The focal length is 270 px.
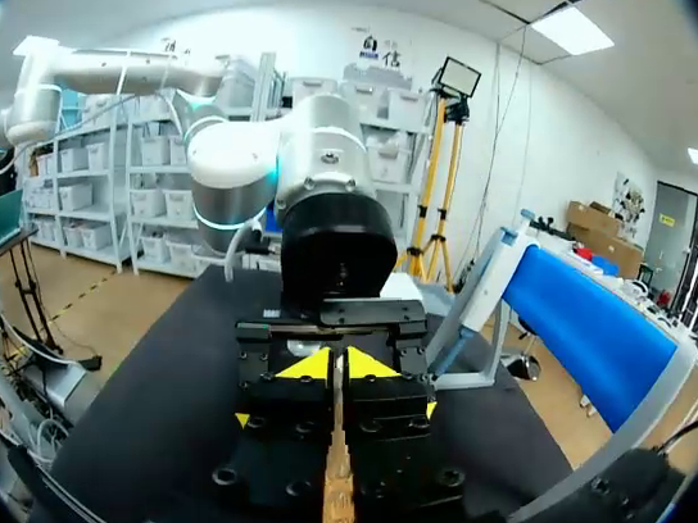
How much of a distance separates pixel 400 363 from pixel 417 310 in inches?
1.52

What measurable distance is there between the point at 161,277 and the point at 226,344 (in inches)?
83.33

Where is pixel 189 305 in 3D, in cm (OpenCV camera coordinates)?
(-34.5, 9.9, 50.9)

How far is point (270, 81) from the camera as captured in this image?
146.8cm

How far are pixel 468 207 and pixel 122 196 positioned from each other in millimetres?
3548

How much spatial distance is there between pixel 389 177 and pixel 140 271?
232.6cm

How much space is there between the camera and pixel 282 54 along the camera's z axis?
1.789 meters

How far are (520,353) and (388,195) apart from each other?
168.1 centimetres

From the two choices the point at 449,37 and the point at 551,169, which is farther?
the point at 551,169

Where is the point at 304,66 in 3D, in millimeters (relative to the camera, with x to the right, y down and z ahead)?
(-366, -1665, 1848)

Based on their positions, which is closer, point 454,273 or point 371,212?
point 371,212

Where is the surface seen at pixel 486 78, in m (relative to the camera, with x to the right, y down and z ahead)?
(1.348, -1.732, 1.909)

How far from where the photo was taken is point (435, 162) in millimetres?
1576

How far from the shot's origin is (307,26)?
1690 mm

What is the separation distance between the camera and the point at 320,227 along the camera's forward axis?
130 millimetres

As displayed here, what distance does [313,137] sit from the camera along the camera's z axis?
24.2cm

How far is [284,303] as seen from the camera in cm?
18.4

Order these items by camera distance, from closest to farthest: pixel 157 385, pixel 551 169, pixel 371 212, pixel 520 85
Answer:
pixel 371 212
pixel 157 385
pixel 520 85
pixel 551 169

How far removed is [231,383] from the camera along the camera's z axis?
1.143 feet

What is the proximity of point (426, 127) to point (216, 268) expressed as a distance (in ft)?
5.137

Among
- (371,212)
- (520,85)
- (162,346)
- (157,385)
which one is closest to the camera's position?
(371,212)

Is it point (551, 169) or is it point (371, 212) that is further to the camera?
point (551, 169)

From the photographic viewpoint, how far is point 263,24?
1646 mm
